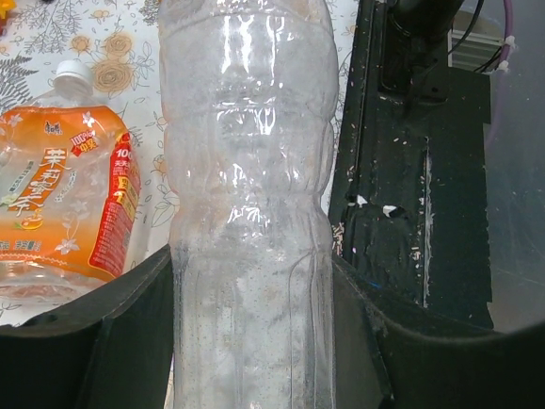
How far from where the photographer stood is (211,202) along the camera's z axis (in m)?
0.101

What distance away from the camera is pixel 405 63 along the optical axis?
0.395 metres

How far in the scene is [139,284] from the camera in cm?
9.8

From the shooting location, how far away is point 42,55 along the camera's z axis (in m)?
0.364

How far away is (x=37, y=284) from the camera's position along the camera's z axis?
22.0cm

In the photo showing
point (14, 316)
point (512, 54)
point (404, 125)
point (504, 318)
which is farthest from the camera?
point (512, 54)

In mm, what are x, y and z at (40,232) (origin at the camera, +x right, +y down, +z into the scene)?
(-145, 17, 223)

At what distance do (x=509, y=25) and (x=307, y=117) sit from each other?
44.7cm

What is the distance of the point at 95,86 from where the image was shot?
1.164 feet

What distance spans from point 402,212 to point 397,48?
18.7 centimetres

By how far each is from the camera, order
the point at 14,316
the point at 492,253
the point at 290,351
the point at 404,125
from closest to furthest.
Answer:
the point at 290,351, the point at 14,316, the point at 492,253, the point at 404,125

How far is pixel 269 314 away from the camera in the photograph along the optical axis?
9.9cm

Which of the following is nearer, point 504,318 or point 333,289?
point 333,289

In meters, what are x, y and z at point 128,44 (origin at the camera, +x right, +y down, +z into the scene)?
(-0.151, -0.167, 0.379)

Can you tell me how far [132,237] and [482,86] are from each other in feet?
1.252

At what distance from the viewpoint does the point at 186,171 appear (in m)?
0.106

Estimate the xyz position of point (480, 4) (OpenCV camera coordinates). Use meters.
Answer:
(0.212, -0.204, 0.386)

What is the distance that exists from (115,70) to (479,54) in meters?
0.391

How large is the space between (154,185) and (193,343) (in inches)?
9.40

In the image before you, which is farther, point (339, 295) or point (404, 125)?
point (404, 125)

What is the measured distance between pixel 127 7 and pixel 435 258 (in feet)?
1.330

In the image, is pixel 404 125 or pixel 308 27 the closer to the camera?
pixel 308 27

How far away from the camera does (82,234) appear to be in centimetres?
22.8
